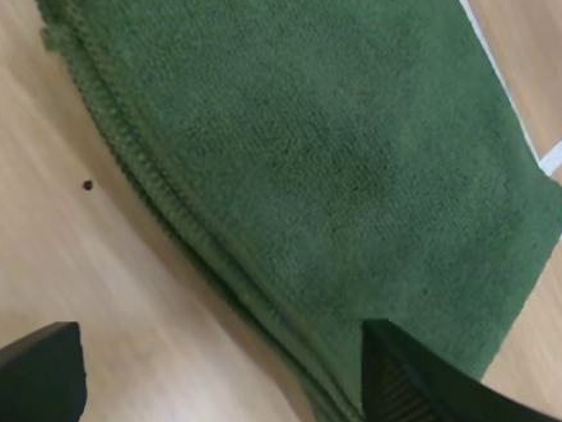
<question>Would you say the surface at x=242, y=240 sits under 7 cm away from the camera?</question>
<answer>No</answer>
<question>How far away does the towel at x=331, y=154 sit from the point where this was shot?</question>
<answer>16.4 cm</answer>
<question>How much deeper does the surface at x=334, y=180 sit in the image than the surface at x=120, y=144?</question>
<answer>3.3 cm</answer>
<question>Along the viewing direction, how far away is the surface at x=335, y=18?</question>
<answer>17.2 cm</answer>
